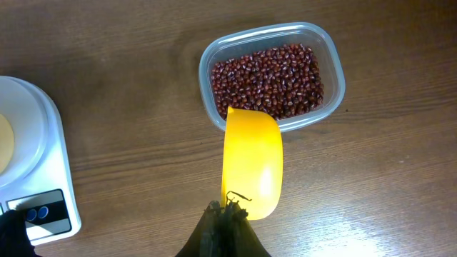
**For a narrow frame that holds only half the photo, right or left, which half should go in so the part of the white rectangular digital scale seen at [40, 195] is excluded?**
Right

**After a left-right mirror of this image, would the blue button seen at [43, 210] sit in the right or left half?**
Right

